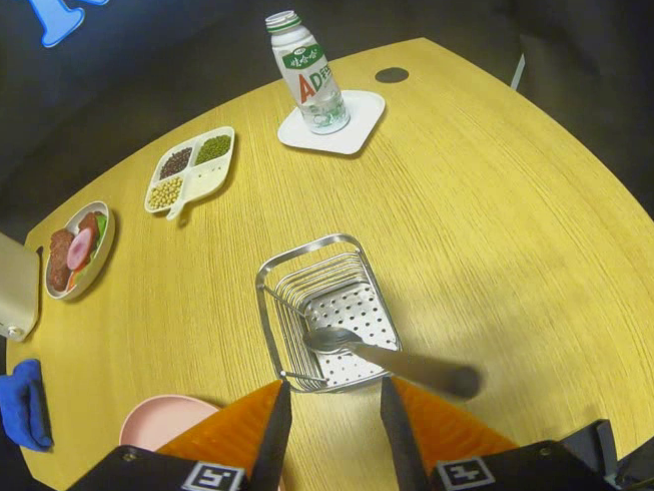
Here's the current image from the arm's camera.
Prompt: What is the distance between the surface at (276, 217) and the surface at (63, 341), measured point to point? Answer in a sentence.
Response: The distance of the surface at (276, 217) from the surface at (63, 341) is about 40.4 cm.

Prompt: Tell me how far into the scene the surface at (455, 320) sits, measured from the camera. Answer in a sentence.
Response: The z-distance from the camera to the surface at (455, 320) is 23.8 cm.

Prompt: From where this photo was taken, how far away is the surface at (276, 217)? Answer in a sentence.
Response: From the look of it, the surface at (276, 217) is 36.5 cm from the camera.

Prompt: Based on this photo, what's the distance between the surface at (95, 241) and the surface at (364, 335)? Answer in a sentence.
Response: The actual distance between the surface at (95, 241) and the surface at (364, 335) is close to 44.6 cm.

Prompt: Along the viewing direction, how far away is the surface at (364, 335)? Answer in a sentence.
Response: Measured from the camera, the surface at (364, 335) is 24.4 cm away.

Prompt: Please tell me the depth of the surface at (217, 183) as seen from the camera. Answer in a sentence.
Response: The estimated depth of the surface at (217, 183) from the camera is 41.0 cm.

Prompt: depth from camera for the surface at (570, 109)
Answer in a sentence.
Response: The surface at (570, 109) sits 39.8 cm from the camera.

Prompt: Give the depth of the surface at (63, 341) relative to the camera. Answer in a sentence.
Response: From the lens, the surface at (63, 341) is about 36.3 cm away.

